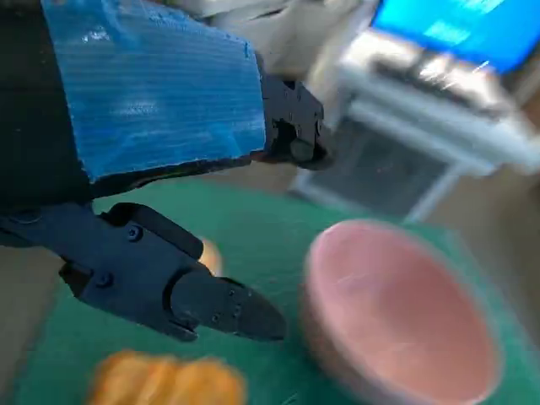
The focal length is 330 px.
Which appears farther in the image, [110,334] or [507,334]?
[507,334]

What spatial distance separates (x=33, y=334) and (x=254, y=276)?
222 mm

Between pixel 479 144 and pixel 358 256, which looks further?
pixel 479 144

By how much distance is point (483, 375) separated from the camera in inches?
10.56

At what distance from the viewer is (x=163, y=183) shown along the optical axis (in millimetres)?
469

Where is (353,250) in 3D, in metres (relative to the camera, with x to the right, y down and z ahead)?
(0.103, 0.056, 0.406)

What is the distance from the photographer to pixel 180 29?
0.206ft

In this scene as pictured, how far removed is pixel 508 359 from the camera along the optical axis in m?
0.432

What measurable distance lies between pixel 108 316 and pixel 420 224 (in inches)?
20.90

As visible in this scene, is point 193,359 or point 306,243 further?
point 306,243

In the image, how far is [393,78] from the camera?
1079 millimetres

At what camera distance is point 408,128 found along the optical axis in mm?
1095

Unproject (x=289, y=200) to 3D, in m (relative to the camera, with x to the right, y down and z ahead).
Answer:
(0.034, -0.007, 0.541)

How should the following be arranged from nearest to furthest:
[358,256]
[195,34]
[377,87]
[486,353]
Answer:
[195,34], [486,353], [358,256], [377,87]

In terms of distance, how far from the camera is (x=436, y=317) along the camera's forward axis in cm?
35.9

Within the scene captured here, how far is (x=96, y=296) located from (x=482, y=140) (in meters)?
1.228

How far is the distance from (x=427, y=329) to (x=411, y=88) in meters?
0.947

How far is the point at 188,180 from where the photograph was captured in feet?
1.613

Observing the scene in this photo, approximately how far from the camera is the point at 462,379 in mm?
279

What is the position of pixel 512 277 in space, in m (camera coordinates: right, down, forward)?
(1.369, 0.408, 1.840)

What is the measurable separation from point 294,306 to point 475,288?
0.327m

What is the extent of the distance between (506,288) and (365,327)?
1.823 metres

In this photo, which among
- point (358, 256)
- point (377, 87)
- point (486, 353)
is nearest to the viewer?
point (486, 353)
